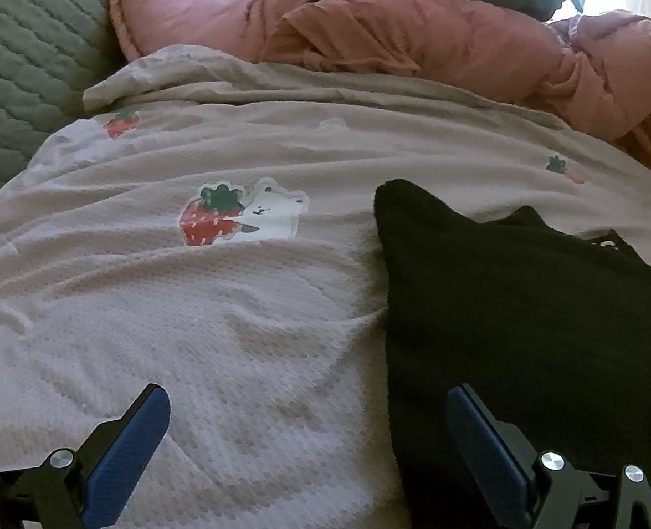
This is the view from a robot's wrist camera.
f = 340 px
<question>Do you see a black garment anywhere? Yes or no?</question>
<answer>yes</answer>
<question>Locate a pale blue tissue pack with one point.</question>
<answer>I can't tell, because I don't see any pale blue tissue pack.</answer>
